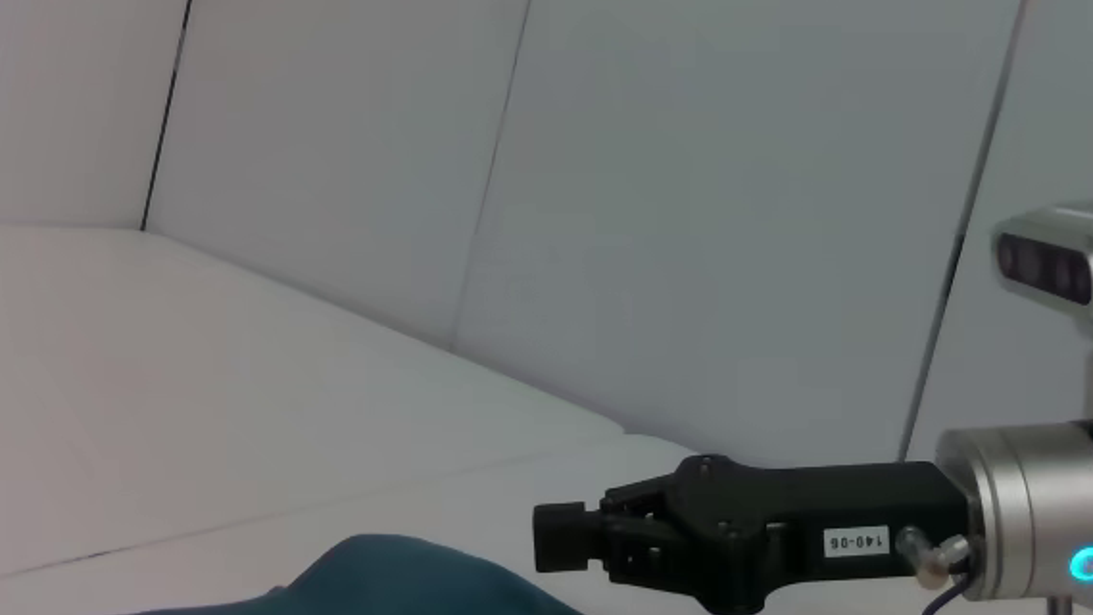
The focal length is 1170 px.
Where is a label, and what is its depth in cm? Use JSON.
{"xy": [850, 541], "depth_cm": 43.0}
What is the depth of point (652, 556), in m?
0.446
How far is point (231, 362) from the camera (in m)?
0.808
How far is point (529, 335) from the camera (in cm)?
94.7
